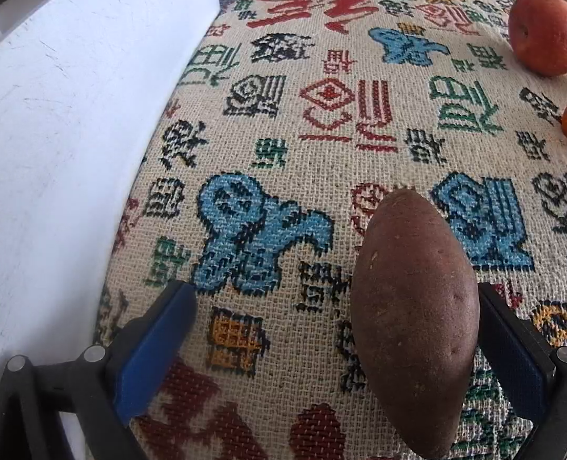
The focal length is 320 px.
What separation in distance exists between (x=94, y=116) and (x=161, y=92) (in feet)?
0.227

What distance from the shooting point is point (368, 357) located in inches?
3.17

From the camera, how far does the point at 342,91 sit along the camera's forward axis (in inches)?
6.87

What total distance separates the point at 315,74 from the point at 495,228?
0.139 metres

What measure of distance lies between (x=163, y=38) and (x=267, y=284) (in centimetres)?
16.1

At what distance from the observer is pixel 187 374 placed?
0.107m

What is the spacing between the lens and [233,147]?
159 mm

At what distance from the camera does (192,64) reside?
0.210 m

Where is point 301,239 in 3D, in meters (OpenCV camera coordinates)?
(0.007, 0.004, 0.129)

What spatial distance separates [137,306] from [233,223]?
2.13 inches

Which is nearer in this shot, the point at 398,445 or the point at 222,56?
the point at 398,445

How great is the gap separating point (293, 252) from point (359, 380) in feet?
0.179

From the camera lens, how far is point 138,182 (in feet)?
0.511

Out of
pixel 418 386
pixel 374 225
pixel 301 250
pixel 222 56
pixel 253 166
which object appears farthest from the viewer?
pixel 222 56

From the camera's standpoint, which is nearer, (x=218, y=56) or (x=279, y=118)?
(x=279, y=118)

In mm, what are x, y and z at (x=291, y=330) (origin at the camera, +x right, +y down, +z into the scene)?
(2, 35, 111)

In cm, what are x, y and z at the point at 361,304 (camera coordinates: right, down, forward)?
(2.1, 2.1, 8.5)

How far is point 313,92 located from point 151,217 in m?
0.113

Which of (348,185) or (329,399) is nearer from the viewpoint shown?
(329,399)

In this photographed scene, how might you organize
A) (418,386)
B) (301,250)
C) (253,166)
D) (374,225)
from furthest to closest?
(253,166), (301,250), (374,225), (418,386)

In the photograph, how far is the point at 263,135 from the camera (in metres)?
0.161

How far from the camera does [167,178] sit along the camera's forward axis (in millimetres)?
154

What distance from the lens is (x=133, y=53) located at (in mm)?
138
